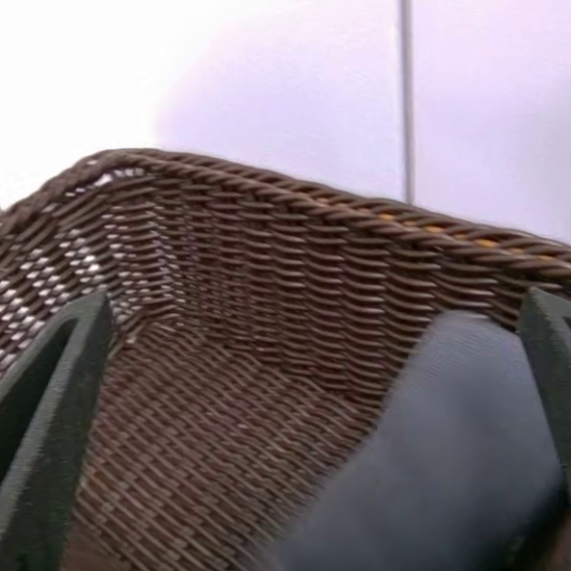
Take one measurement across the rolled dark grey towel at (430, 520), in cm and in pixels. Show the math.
Physical size ≈ 6.0 cm
Endpoints: (348, 458), (496, 569)
Size in pixels = sqrt((496 - 348)^2 + (569 - 458)^2) = 185 px
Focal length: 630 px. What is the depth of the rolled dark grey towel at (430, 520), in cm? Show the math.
Depth = focal length * physical size / size in pixels = 630 * 6.0 / 185 = 20.4 cm
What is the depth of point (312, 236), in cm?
27.2
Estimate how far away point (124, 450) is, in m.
0.306
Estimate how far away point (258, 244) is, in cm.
29.5
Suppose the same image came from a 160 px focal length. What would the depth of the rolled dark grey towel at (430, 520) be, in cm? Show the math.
Depth = focal length * physical size / size in pixels = 160 * 6.0 / 185 = 5.2 cm
